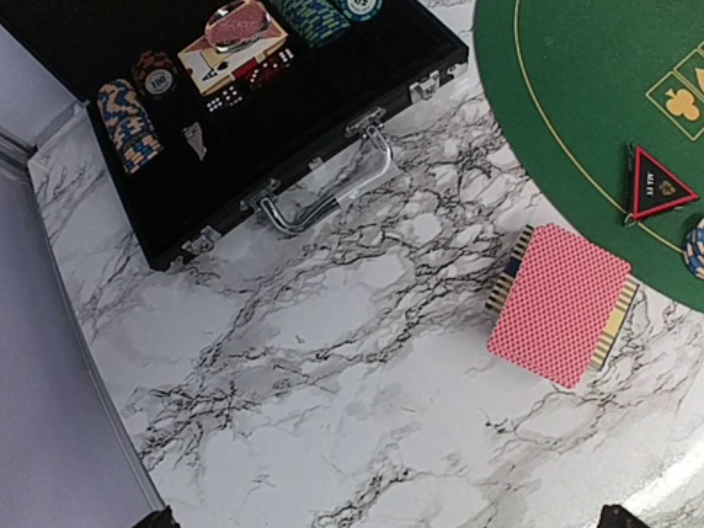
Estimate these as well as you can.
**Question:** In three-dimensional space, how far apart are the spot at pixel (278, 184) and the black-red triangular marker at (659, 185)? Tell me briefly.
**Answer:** Looks like 28.6 centimeters.

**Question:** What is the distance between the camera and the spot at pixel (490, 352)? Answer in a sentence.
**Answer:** Its depth is about 32.1 centimeters.

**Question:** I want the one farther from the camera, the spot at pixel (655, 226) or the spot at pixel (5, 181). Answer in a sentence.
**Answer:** The spot at pixel (5, 181) is more distant.

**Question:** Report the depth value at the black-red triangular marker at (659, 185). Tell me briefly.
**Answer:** Roughly 31.1 centimeters from the viewpoint.

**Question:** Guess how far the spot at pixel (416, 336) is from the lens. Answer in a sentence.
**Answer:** It's roughly 33.6 centimeters from the lens.

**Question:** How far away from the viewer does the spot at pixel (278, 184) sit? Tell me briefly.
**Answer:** Roughly 36.3 centimeters.

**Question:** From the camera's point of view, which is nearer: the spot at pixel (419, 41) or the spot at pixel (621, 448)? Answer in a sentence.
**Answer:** The spot at pixel (621, 448) is nearer.

